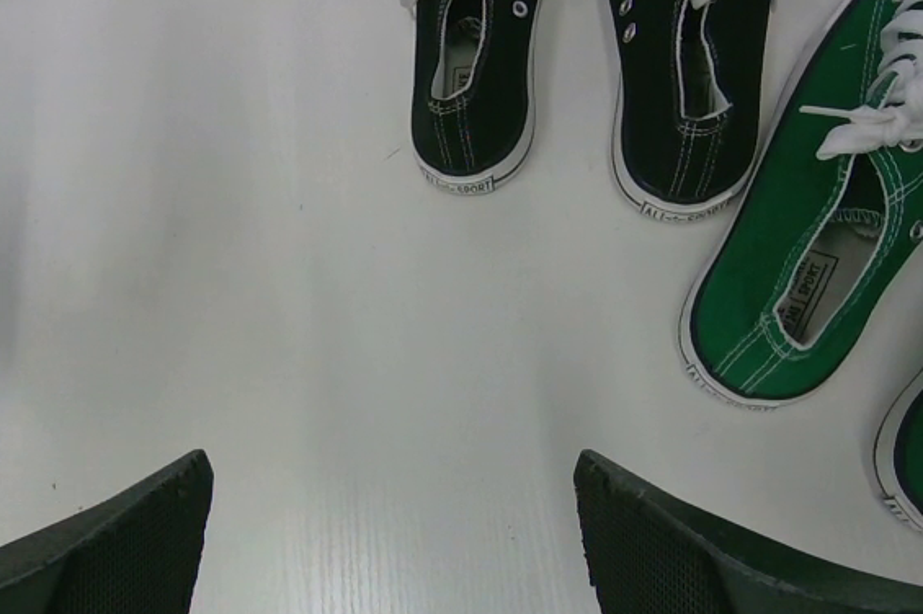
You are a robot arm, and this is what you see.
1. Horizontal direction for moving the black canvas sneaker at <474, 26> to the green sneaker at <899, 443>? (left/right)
right
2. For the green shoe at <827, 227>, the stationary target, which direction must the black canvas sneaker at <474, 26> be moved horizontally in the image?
right
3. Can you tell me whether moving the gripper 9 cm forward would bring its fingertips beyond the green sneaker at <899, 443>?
Yes.
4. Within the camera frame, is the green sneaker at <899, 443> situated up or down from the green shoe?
down
